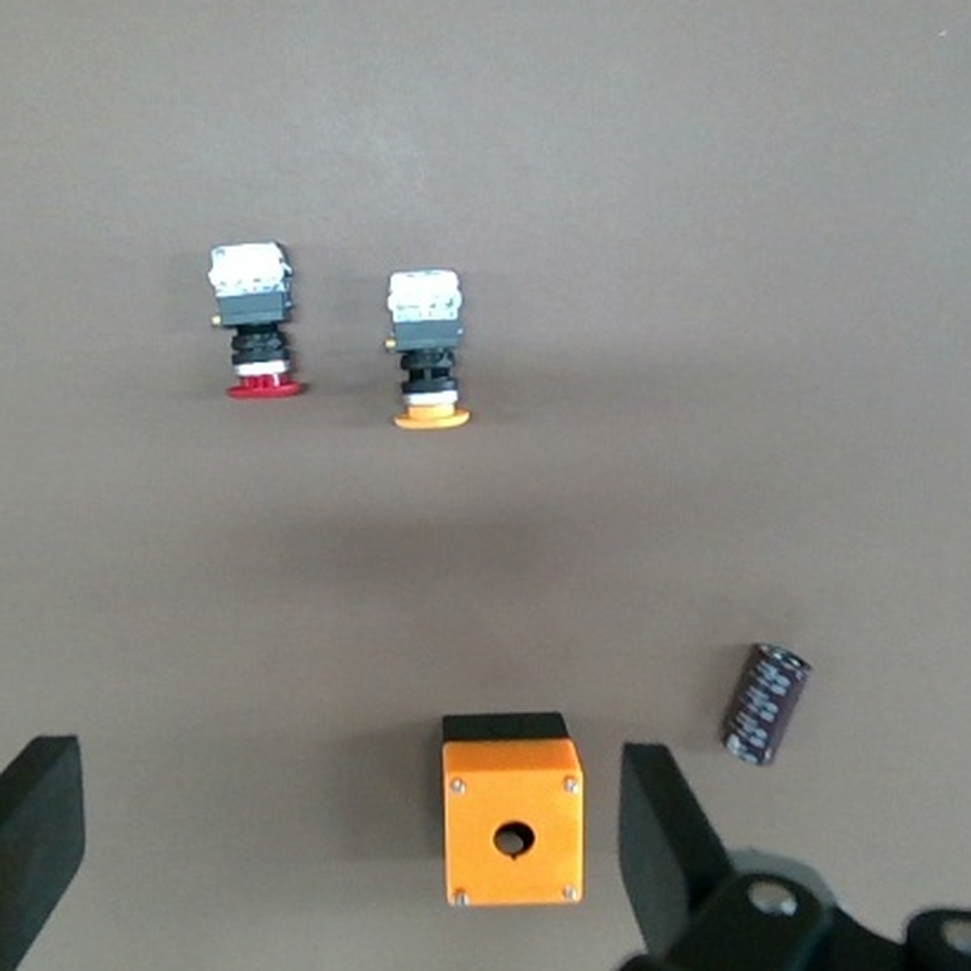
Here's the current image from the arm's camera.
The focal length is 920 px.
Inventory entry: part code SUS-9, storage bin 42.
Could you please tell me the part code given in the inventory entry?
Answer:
SUS-9
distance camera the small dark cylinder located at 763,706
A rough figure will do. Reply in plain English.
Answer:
From the viewpoint of this photo, the small dark cylinder located at 763,706 is 20 in away.
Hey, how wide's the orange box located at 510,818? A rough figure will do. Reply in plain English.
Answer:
The orange box located at 510,818 measures 3 in across.
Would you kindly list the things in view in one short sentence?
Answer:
There are two push-button switches with red and yellow-orange heads, an orange and black box with a round hole, a dark cylinder with pale markings, and black gripper parts on a plain surface.
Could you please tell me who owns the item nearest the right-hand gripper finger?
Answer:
The photo can't tell me that.
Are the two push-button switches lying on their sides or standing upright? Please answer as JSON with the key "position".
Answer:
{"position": "lying on their sides"}
